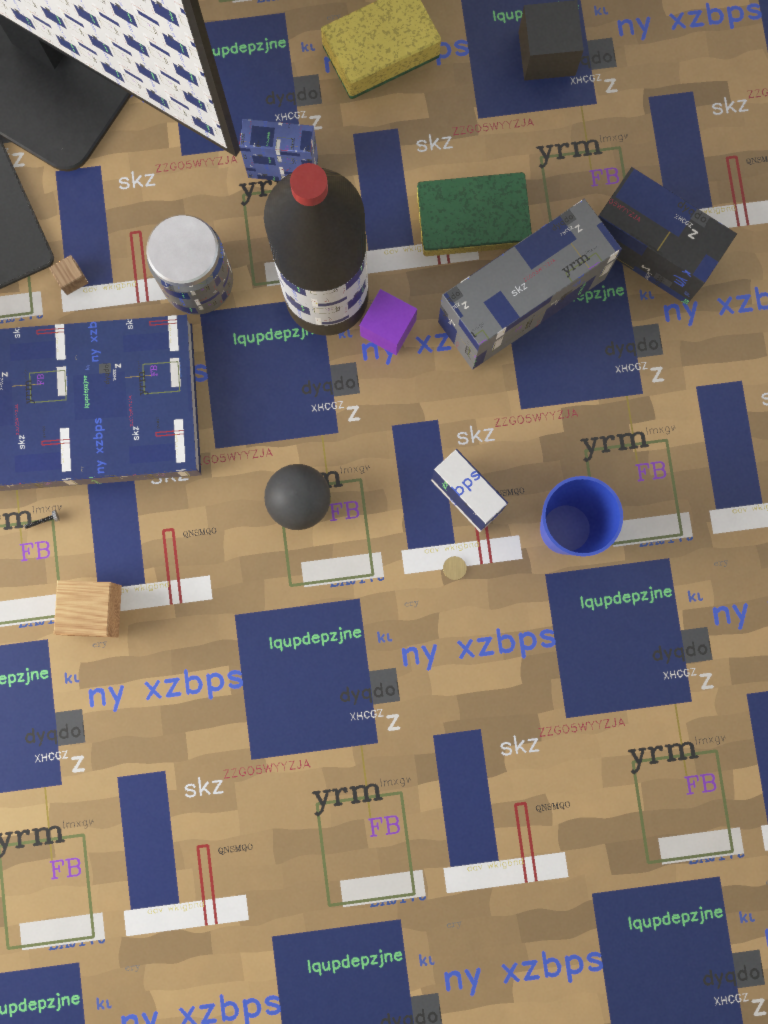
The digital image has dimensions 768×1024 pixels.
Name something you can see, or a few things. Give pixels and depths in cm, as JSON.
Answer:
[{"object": "box", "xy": [664, 236], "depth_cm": 124.1}]

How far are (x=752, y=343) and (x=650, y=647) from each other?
13.28 inches

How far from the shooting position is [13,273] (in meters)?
1.307

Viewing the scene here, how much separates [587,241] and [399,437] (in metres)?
0.273

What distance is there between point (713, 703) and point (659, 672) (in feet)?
0.204

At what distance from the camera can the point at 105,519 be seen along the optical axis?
1.283m

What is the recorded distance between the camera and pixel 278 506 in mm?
1225

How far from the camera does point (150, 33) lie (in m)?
1.040

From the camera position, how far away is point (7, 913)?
1235mm

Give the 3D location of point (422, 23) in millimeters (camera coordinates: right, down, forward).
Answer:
(40, -514, 1308)

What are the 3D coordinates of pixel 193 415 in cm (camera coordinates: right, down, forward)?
(-19.6, -9.9, 127.8)

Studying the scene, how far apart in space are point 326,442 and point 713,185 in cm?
49.6

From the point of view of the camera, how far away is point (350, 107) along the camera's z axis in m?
1.337

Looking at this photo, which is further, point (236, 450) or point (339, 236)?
point (236, 450)

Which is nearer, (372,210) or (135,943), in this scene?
(135,943)

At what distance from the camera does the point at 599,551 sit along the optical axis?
1.168 m

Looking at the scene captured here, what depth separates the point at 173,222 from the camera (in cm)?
121.3

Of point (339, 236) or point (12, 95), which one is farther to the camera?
point (12, 95)
